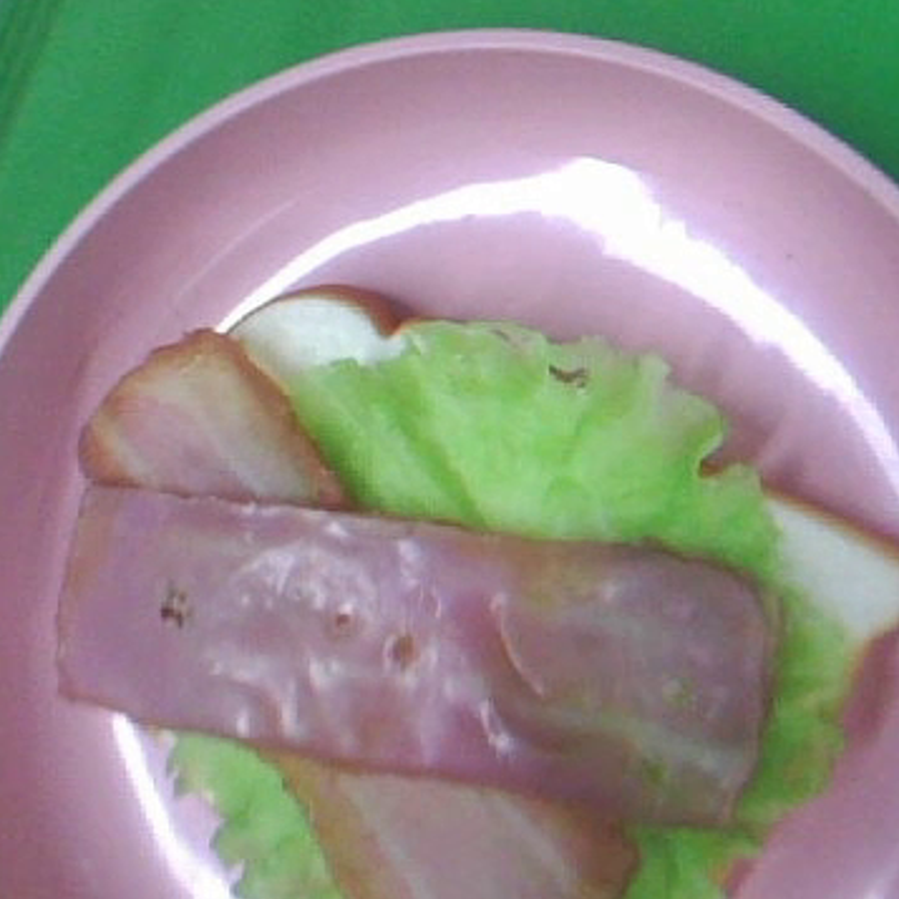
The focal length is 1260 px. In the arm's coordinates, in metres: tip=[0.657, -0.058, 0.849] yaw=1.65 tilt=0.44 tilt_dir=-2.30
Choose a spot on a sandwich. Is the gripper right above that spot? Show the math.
Sandwich: pixel (446, 691)
Going straight down, the gripper lands at: (572, 667)
Gap right in the image ≈ -0.020 m
Gap up in the image ≈ -0.004 m
Image right, in the arm's axes = (cos(yaw), sin(yaw)) = (cos(1.65), sin(1.65)) = (-0.079, 0.997)
Image up, in the arm's axes = (-sin(yaw), cos(yaw)) = (-0.997, -0.079)
Move = gap right × image right + gap up × image up = -0.020 × (-0.079, 0.997) + (-0.004) × (-0.997, -0.079) = (0.006, -0.020) m
Target = tip + move = (0.657, -0.058) + (0.006, -0.020) = (0.663, -0.078) m
Distance to move = √(0.006² + (-0.020)²) = 0.021 m
Lined up (within 0.02 m)? 0.021 ≥ 0.02, so no
